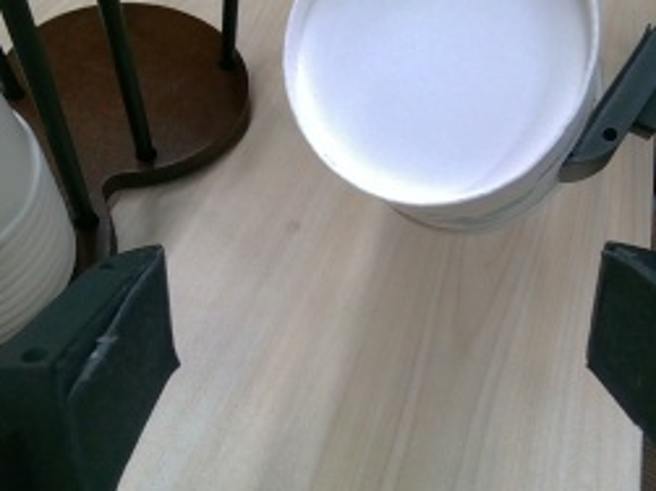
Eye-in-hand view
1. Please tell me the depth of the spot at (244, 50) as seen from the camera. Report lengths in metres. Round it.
0.28
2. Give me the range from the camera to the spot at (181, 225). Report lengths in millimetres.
225
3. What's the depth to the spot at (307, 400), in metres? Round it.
0.20
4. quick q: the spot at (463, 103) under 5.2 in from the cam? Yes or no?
yes
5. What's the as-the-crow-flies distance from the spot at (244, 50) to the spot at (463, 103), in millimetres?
214
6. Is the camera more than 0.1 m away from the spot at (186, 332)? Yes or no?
yes
